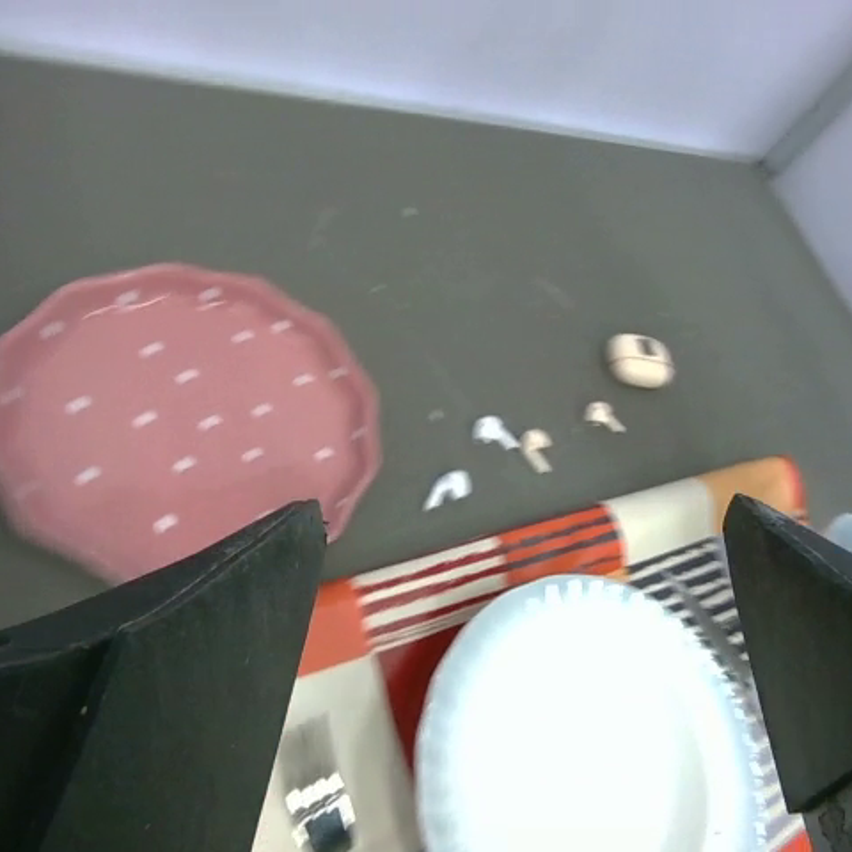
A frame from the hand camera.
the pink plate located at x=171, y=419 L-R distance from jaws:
19 cm to the left.
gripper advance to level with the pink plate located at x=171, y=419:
16 cm.
